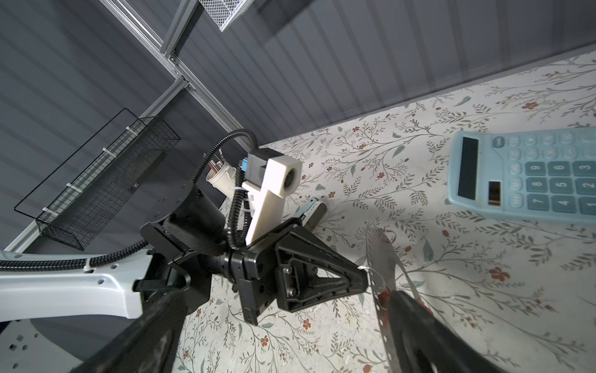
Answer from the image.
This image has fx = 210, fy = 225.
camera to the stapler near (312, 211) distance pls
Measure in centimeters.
Around 42.8 cm
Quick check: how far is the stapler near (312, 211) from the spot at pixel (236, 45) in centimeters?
Around 51.2 cm
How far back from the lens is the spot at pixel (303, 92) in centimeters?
Around 63.5 cm
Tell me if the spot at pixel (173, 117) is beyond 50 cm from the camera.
Yes
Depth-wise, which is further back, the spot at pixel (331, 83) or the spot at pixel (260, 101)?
The spot at pixel (260, 101)
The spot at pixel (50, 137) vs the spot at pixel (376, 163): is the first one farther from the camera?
Yes
